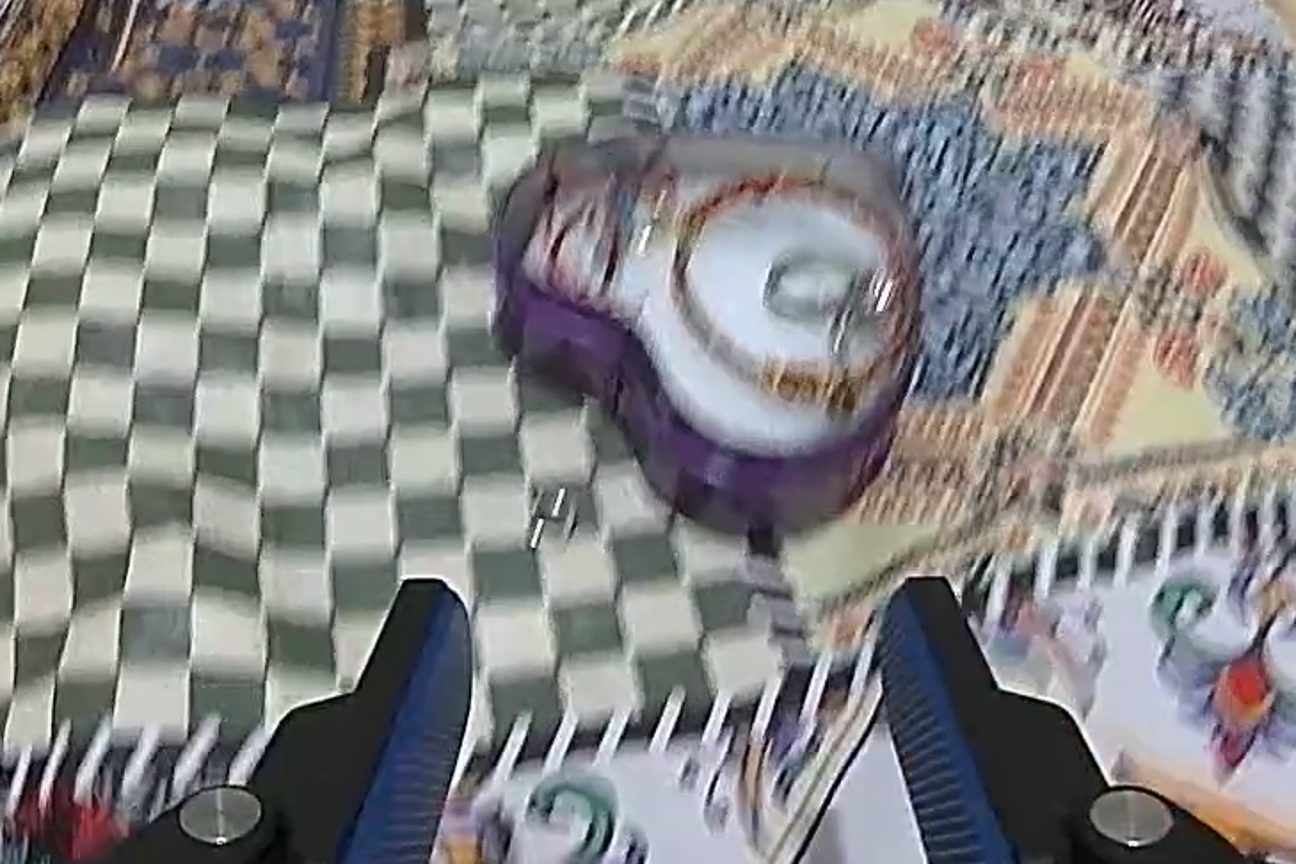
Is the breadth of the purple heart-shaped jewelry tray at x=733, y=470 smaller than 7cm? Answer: no
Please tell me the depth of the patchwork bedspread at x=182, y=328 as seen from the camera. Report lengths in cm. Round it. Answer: 24cm
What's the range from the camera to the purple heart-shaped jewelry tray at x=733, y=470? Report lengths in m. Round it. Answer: 0.22m
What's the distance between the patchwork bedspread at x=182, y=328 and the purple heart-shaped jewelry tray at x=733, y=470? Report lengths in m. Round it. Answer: 0.13m
